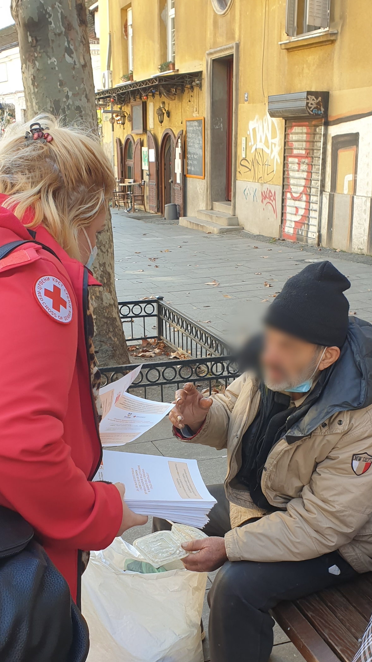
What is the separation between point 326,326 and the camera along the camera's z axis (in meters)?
2.14

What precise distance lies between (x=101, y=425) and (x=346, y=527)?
2.70 feet

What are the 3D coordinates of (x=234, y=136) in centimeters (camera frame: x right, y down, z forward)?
(114, -456, 1720)

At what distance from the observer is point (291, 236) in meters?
14.8

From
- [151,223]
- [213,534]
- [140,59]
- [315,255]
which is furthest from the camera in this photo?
[140,59]

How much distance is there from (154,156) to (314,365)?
812 inches

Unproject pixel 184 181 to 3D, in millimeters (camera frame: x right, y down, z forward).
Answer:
(-43, -4072, 19807)

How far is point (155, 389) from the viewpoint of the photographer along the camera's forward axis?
19.1 ft

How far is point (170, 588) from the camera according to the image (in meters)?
2.37

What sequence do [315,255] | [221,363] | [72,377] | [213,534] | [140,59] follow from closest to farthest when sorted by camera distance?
1. [72,377]
2. [213,534]
3. [221,363]
4. [315,255]
5. [140,59]

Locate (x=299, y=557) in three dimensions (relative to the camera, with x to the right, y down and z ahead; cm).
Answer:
(35, 71, 217)

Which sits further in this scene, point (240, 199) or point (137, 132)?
point (137, 132)

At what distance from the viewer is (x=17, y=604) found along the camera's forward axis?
1137 millimetres

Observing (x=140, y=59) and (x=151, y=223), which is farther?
(x=140, y=59)

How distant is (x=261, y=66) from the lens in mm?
15415

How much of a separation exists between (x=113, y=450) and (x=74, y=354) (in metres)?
3.23

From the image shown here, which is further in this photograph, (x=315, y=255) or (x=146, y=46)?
(x=146, y=46)

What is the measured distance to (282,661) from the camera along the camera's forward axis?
2.67m

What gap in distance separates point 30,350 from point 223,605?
1.33m

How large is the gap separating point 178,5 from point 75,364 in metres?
20.0

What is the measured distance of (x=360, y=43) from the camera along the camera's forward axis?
12106 millimetres

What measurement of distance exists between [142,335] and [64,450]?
6721mm

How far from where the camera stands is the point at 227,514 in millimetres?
2749
